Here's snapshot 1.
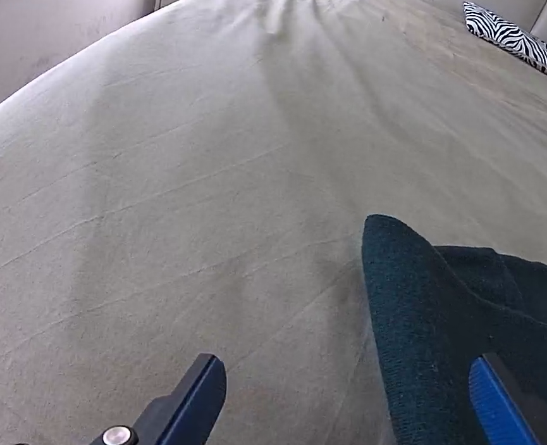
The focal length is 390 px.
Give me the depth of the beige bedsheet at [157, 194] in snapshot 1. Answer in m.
About 0.22 m
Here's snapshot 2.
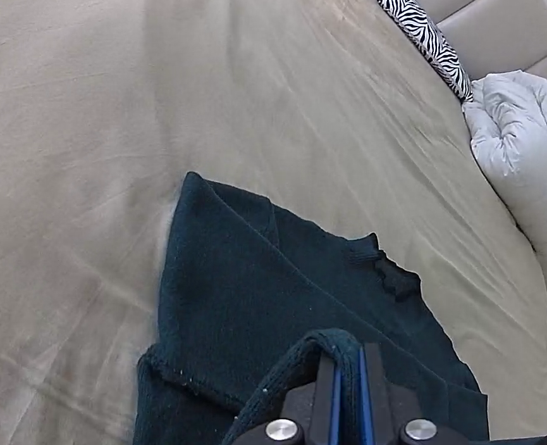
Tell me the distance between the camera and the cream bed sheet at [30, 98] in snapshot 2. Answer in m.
About 0.22 m
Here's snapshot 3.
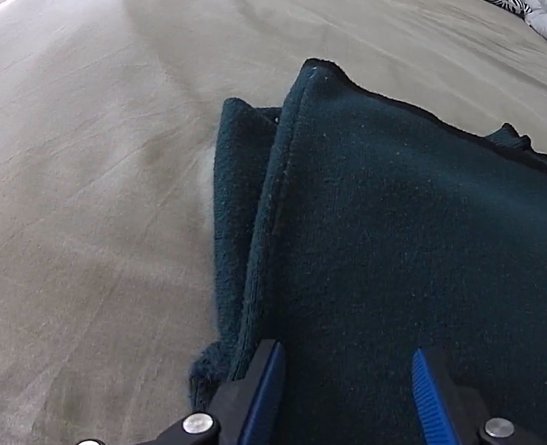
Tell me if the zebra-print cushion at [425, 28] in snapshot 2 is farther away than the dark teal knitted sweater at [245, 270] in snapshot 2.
Yep
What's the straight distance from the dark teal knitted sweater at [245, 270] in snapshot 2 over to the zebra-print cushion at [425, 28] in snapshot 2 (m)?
About 1.44 m
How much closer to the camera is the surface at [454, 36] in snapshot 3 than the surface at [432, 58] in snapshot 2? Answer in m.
0.83 m
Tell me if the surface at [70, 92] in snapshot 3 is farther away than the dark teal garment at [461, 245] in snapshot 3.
Yep
